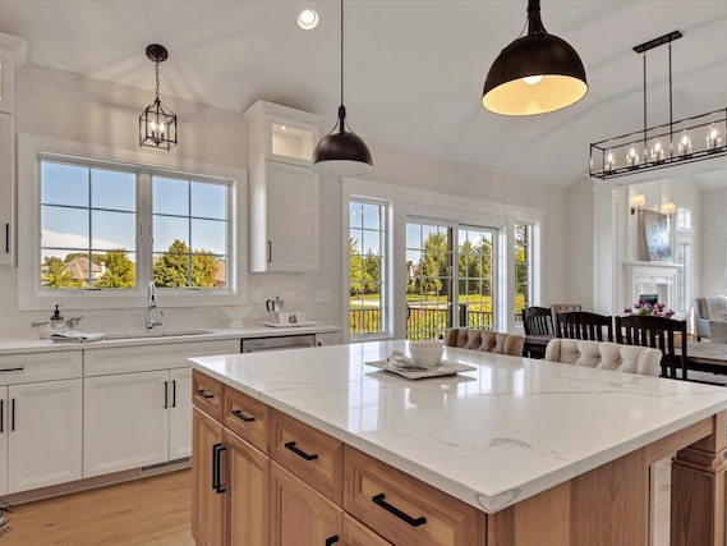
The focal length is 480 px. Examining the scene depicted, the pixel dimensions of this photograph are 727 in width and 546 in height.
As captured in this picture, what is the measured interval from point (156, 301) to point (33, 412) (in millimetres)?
1096

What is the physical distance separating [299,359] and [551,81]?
1540 mm

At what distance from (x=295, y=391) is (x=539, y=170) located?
17.8 feet

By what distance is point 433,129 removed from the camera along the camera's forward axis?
478 centimetres

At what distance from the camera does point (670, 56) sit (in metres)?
4.08

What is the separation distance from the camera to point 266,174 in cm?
376

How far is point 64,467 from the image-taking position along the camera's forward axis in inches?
109

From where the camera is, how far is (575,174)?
6321 millimetres

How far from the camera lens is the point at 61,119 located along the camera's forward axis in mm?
3252

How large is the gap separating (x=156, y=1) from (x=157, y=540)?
304 centimetres

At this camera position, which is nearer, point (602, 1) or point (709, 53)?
point (602, 1)

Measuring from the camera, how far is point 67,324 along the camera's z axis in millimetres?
3144

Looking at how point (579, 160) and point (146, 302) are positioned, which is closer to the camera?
point (146, 302)

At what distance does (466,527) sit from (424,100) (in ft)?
13.4

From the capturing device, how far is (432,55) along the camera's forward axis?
12.5 feet

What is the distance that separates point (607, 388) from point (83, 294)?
129 inches

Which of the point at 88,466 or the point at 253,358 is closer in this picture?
the point at 253,358

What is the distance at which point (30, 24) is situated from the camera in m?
2.90

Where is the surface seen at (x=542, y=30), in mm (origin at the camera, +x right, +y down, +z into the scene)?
(574, -778, 1529)

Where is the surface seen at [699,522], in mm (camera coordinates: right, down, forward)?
(1038, 770, 1471)

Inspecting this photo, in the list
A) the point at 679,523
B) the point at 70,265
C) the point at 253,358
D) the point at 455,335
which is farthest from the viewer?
the point at 70,265

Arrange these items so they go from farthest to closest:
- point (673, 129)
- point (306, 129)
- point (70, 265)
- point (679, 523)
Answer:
point (673, 129)
point (306, 129)
point (70, 265)
point (679, 523)

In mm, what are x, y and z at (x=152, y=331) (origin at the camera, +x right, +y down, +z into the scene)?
(-1519, 423, 3456)
